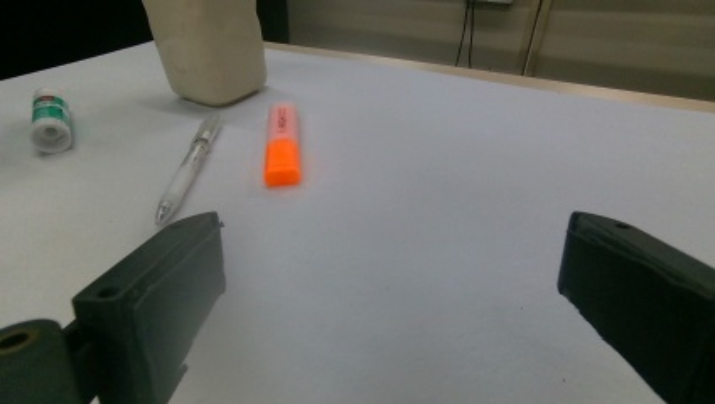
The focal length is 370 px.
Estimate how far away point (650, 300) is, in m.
0.061
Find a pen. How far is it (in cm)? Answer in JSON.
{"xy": [182, 180], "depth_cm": 24.1}
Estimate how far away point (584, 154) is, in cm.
27.4
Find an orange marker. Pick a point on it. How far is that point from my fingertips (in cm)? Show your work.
Where the fingertips would meet: pixel (385, 229), depth ≈ 11.2 cm
Orange marker: pixel (282, 172), depth ≈ 24.2 cm
Forward = object depth - fingertip depth = 24.2 - 11.2 = 13.0 cm
Right of the fingertips ≈ -5.8 cm
Down from the fingertips ≈ -2.8 cm
Total distance = √(forward² + right² + down²) = √(13.0² + (-5.8)² + (-2.8)²) = 14.5 cm
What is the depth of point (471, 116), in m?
0.328
